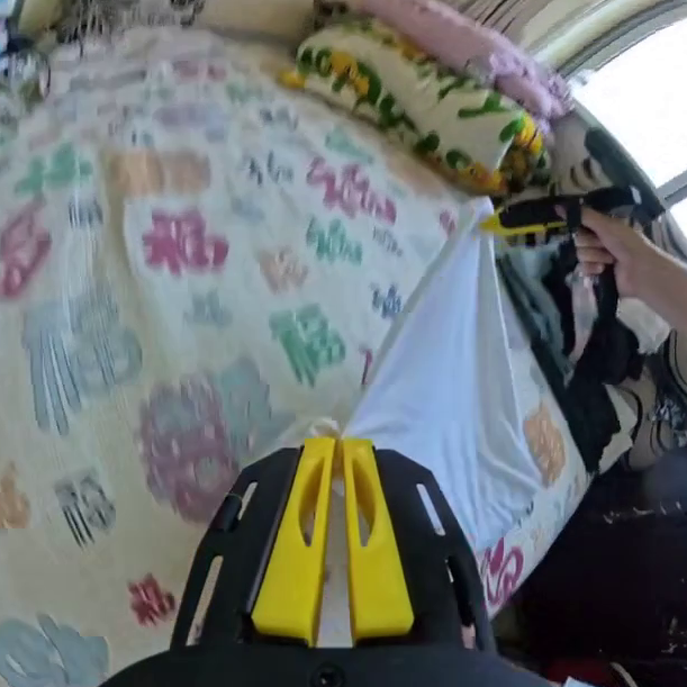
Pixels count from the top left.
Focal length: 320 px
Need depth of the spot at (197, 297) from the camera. 0.389 m
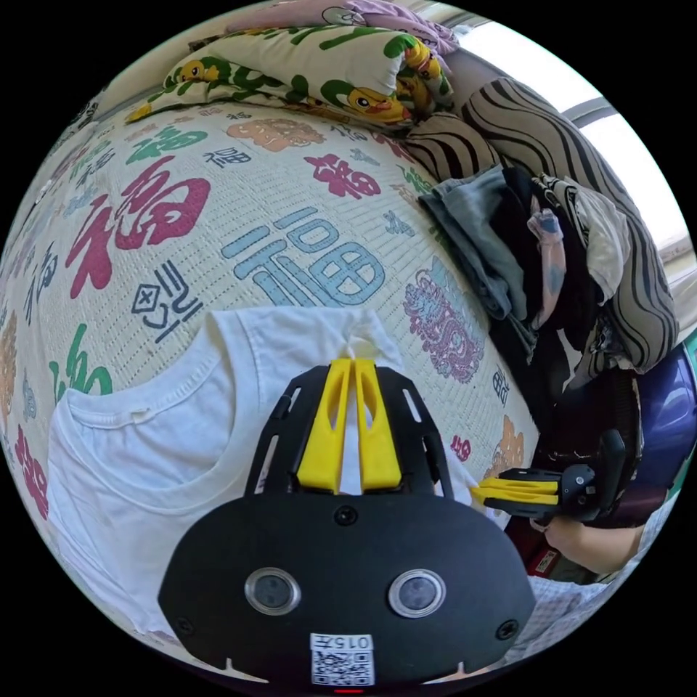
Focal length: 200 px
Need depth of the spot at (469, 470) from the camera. 0.241 m
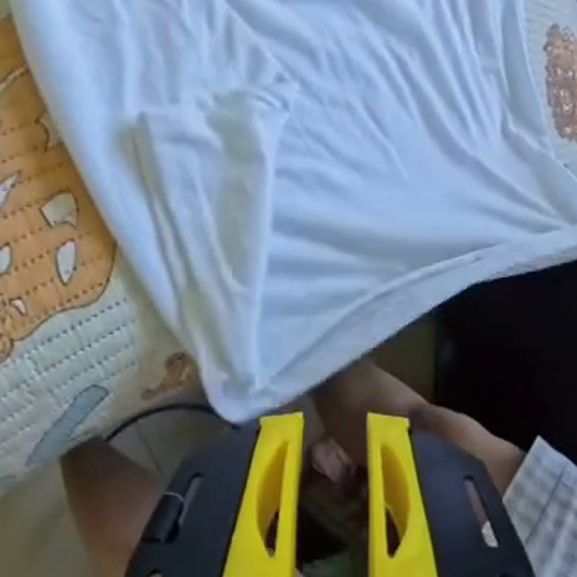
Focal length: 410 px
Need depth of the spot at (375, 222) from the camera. 0.295 m
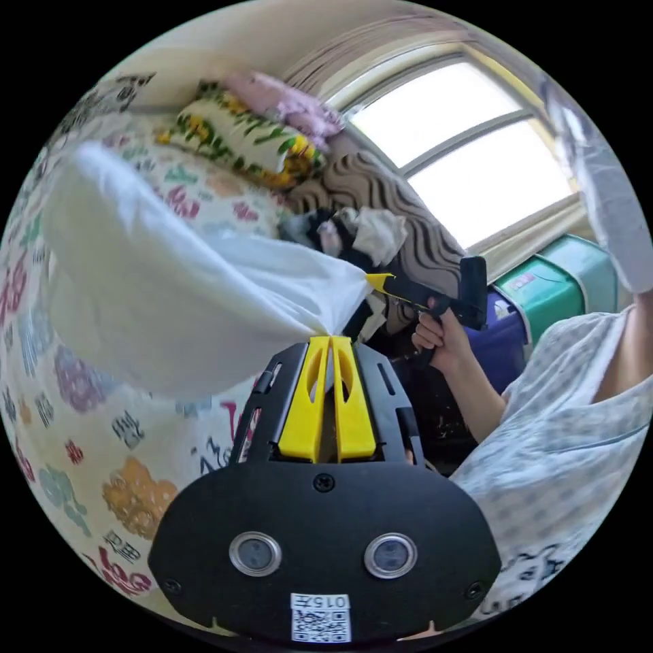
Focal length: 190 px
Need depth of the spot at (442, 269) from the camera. 0.854 m
